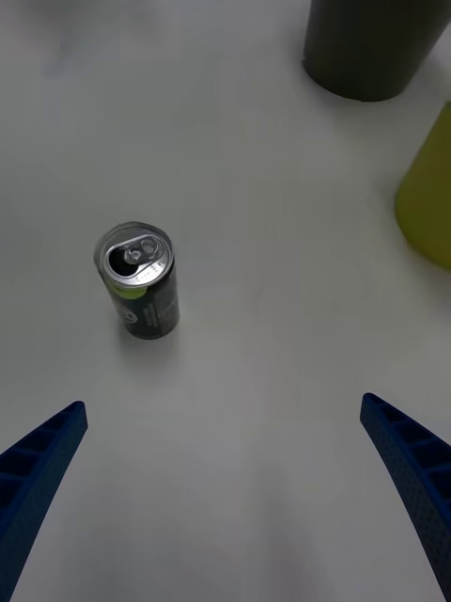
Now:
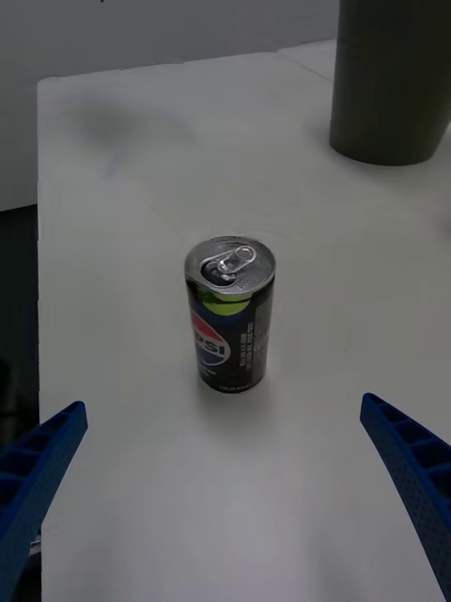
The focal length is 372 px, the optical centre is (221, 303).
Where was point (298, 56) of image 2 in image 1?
out of view
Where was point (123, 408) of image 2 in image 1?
[56, 345]
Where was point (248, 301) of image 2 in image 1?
[145, 291]
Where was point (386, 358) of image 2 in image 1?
[282, 320]
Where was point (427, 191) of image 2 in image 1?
[383, 140]
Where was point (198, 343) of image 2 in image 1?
[115, 305]
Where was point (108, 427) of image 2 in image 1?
[43, 360]
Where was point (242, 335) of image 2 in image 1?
[145, 309]
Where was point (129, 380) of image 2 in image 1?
[62, 320]
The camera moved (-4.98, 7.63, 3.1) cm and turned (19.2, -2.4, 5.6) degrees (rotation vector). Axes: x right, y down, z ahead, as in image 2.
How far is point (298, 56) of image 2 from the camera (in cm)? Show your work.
Match in image 1: out of view, so can't triangulate
Depth ≈ 91.3 cm
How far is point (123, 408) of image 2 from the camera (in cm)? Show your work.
Match in image 1: (56, 345)
Lens distortion: small
With the camera's turn undone = (56, 345) rotated by (-19.2, 2.4, -5.6) degrees = (69, 497)
Disparity in y = 497 - 408 = 89 px
Pixels from centre = 497 - 303 = 194 px
Depth = (focal length · move down - pixels from centre · move ahead) / disparity = (372 · 7.63 - 194 · 3.1) / 89 = (2838.36 - 601.4) / 89 = 2236.96 / 89 = 25.1 cm
